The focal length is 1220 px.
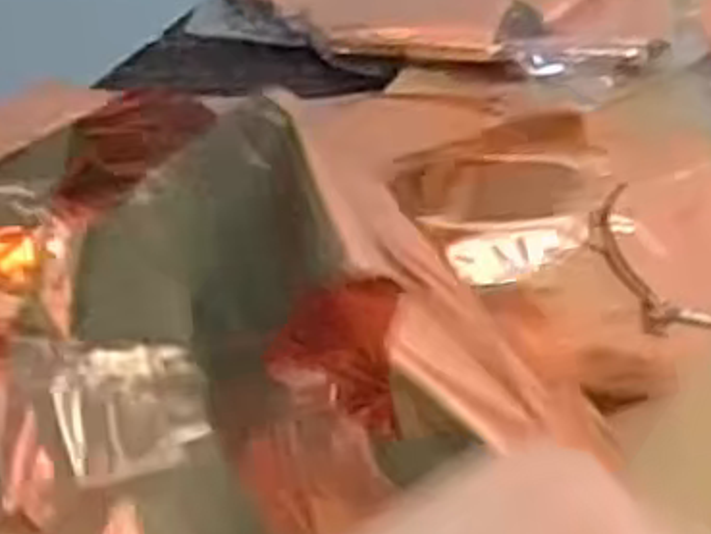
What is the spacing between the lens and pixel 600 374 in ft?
1.878

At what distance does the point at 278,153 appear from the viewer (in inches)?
19.38

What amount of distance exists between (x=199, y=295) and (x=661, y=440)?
21.7 centimetres

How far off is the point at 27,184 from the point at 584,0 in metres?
0.397

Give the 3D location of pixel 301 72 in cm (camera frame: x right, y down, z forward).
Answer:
(-3.4, -12.5, 78.2)

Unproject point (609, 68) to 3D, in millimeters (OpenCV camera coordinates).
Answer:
(159, -124, 751)

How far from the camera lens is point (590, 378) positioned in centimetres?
56.9

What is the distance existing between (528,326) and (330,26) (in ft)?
1.003

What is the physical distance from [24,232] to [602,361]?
0.271 m

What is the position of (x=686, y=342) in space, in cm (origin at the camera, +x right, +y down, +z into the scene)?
(16.3, 3.7, 59.1)

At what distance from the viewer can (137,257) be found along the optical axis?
51.8cm

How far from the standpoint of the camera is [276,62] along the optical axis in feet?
2.587

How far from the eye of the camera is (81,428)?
0.488 meters

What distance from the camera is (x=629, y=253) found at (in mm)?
639

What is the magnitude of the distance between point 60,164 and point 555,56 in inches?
13.70

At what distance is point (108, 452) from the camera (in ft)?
1.590

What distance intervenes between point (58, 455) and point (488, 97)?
36.3cm

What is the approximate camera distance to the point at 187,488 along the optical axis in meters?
0.479
